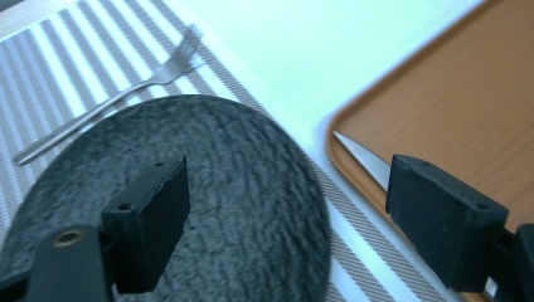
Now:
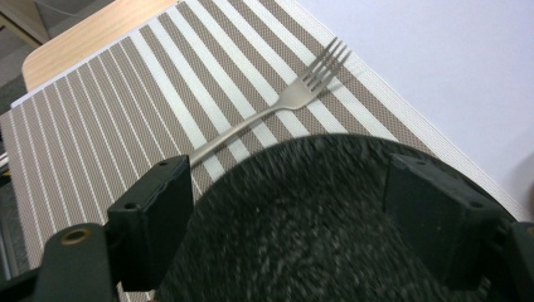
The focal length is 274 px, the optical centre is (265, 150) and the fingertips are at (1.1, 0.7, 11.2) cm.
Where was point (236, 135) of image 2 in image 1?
[112, 105]
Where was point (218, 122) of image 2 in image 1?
[98, 95]
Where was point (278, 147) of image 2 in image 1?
[145, 104]
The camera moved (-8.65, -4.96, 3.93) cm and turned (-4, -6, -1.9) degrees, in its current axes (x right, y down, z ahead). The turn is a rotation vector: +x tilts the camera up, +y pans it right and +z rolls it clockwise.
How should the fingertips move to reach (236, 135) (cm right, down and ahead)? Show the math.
In image 1: (112, 105)
Lens distortion: small
With the camera's turn undone = (112, 105) rotated by (4, 6, 1.9) degrees = (148, 83)
Disparity in x = 148 − 236 = -88 px
Pixels from centre = 148 − 265 = -117 px
Depth = (focal length × move right − pixels from centre × move ahead) / disparity = (274 × (-8.65) − (-117) × 3.93) / (-88) = (-2370.1 − (-459.81)) / (-88) = -1910.29 / (-88) = 21.7 cm
Right of the camera = (x − centre x) × depth / focal length = (236 − 265) × 21.7 / 274 = -2.3 cm
Down from the camera = (y − centre y) × depth / focal length = (135 − 150) × 21.7 / 274 = -1.2 cm
Offset = (right, down, depth) − fingertips = (-2.3, -1.2, 21.7) − (1.1, 0.7, 11.2) = (-3.4, -1.9, 10.5) cm
If I closed now, would that point be between the fingertips? no
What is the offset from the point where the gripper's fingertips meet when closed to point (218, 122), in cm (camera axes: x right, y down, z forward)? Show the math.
In image 1: (98, 95)
Lens distortion: small
With the camera's turn undone = (98, 95) rotated by (4, 6, 1.9) degrees = (135, 74)
Disparity in x = 135 − 218 = -83 px
Pixels from centre = 135 − 265 = -130 px
Depth = (focal length × move right − pixels from centre × move ahead) / disparity = (274 × (-8.65) − (-130) × 3.93) / (-83) = (-2370.1 − (-510.9)) / (-83) = -1859.2 / (-83) = 22.4 cm
Right of the camera = (x − centre x) × depth / focal length = (218 − 265) × 22.4 / 274 = -3.8 cm
Down from the camera = (y − centre y) × depth / focal length = (122 − 150) × 22.4 / 274 = -2.3 cm
Offset = (right, down, depth) − fingertips = (-3.8, -2.3, 22.4) − (1.1, 0.7, 11.2) = (-4.9, -3.0, 11.2) cm
If I closed now, would that point be between the fingertips? no
